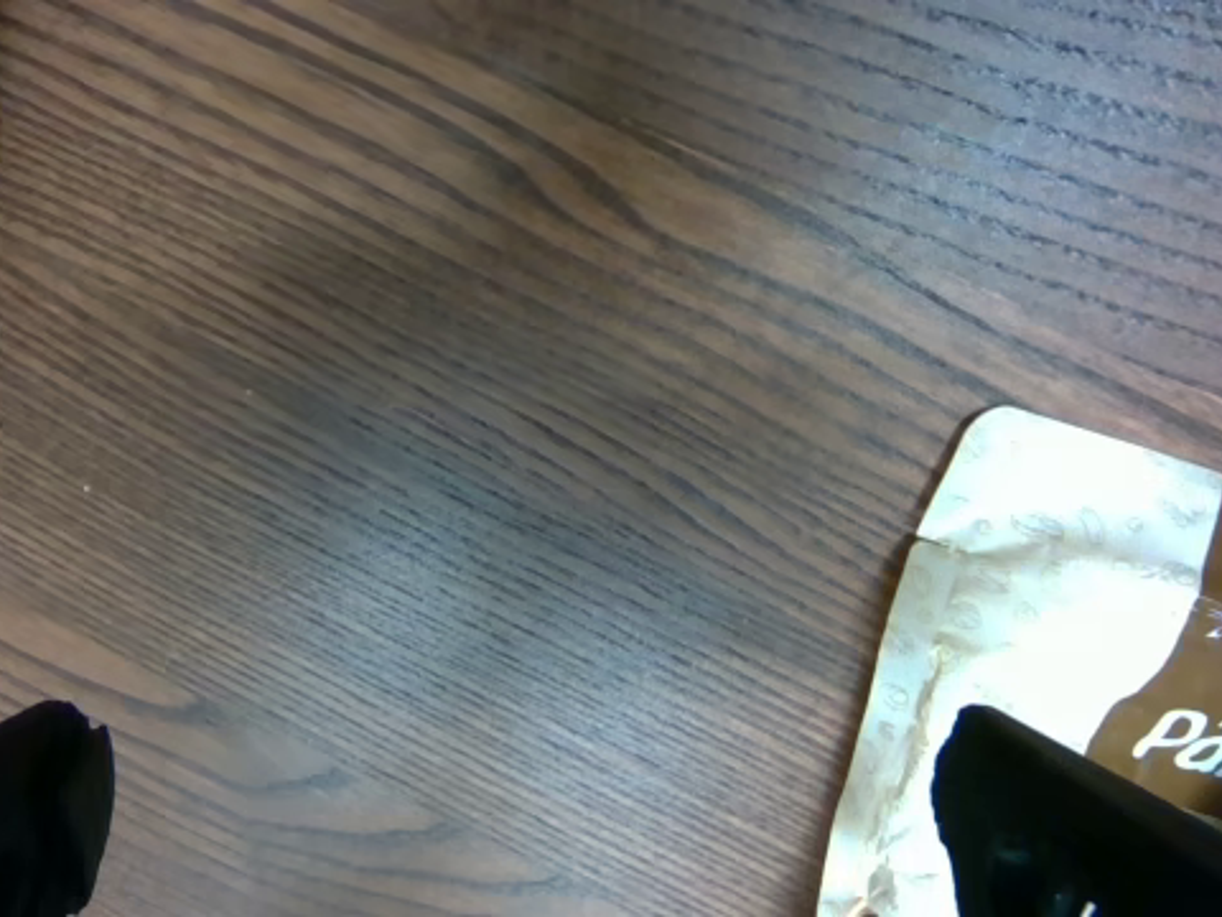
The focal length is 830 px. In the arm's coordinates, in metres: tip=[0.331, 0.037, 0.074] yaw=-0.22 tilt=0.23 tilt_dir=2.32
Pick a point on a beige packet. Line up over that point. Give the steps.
Beige packet: pixel (1098, 602)
Where the gripper would land: (567, 502)
Error right in the image ≈ 0.098 m
Error up in the image ≈ -0.007 m
Image right, in the arm's axes = (cos(yaw), sin(yaw)) = (cos(-0.22), sin(-0.22)) = (0.976, -0.218)
Image up, in the arm's axes = (-sin(yaw), cos(yaw)) = (0.218, 0.976)
Move = error right × image right + error up × image up = 0.098 × (0.976, -0.218) + (-0.007) × (0.218, 0.976) = (0.094, -0.028) m
New position = tip + move = (0.331, 0.037) + (0.094, -0.028) = (0.425, 0.009) m
Length of the move = √(0.094² + (-0.028)²) = 0.098 m
Lined up before the move (within 0.02 m)? 0.098 ≥ 0.02, so no
